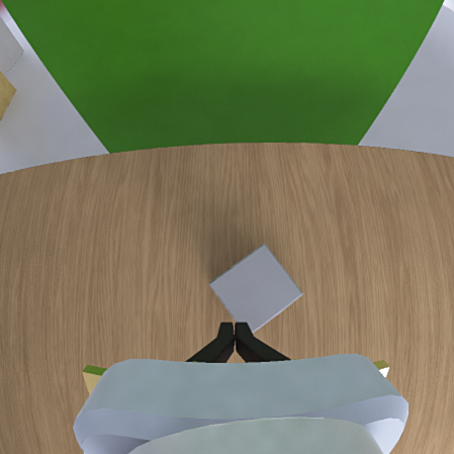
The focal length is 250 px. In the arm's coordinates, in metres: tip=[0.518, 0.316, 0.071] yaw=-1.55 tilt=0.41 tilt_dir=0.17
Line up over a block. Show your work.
Block: at (256, 288)
Going straight down, the gripper lands at: (233, 319)
Offset right in the image ≈ 0.017 m
Offset up in the image ≈ 0.026 m
Image right, in the arm's axes = (cos(yaw), sin(yaw)) = (cos(-1.55), sin(-1.55)) = (0.021, -1.000)
Image up, in the arm's axes = (-sin(yaw), cos(yaw)) = (1.000, 0.021)
Move = offset right × image right + offset up × image up = 0.017 × (0.021, -1.000) + 0.026 × (1.000, 0.021) = (0.026, -0.016) m
Goal = tip + move = (0.518, 0.316) + (0.026, -0.016) = (0.544, 0.300) m
Distance to move = √(0.026² + (-0.016)²) = 0.031 m
Lined up to begin with (within 0.02 m)? 0.031 ≥ 0.02, so no
